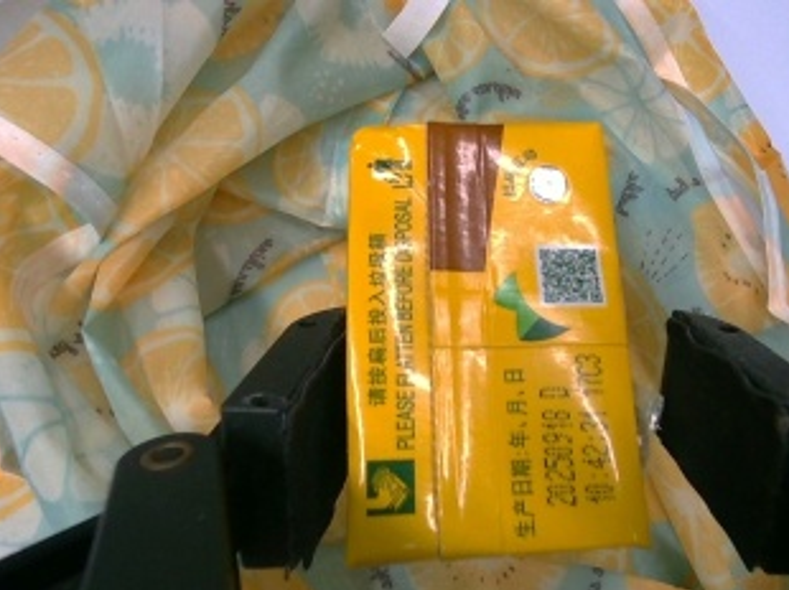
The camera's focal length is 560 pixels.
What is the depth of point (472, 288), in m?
0.09
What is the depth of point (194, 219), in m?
0.16
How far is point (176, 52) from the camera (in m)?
0.13
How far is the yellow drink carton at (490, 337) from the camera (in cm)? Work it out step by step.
True span ≈ 4.3 cm
Endpoints: (346, 347), (628, 328)
Span in pixels = √((628 - 346)² + (347 - 328)²) = 283 px
Distance from the camera = focal length × true span / span in pixels = 560 × 4.3 / 283 = 8.5 cm
